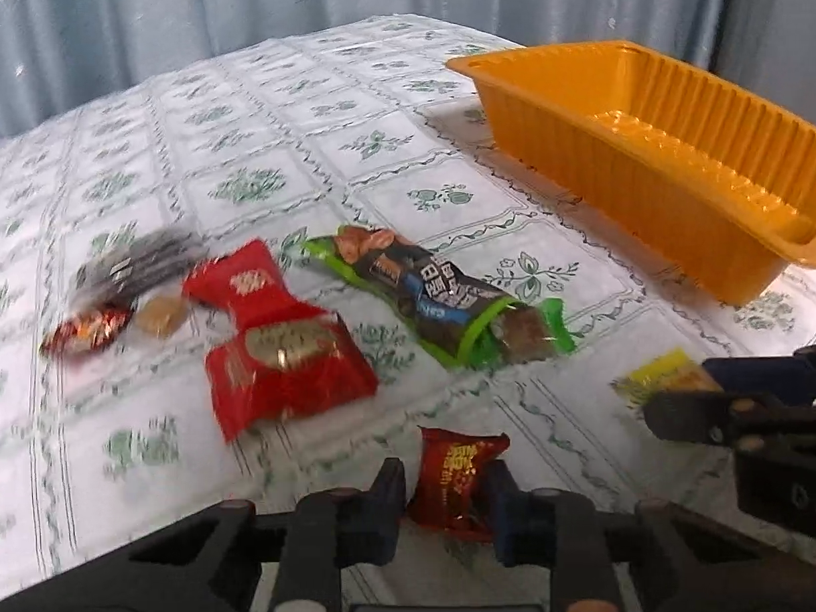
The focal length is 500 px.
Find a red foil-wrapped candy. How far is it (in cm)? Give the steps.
Position in the image: (453, 458)
Opposite edges: (448, 533), (465, 434)
Size in the image = √((465 − 448)² + (533 − 434)²) = 100 px
Real size ≈ 3.0 cm
Distance from the camera = focal length × real size ÷ size in the image = 500 × 3.0 ÷ 100 = 15.0 cm
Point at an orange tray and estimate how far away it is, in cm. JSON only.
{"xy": [721, 180], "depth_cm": 33.5}
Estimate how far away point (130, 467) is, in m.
0.173
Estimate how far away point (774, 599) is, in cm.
5.4
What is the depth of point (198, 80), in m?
0.491
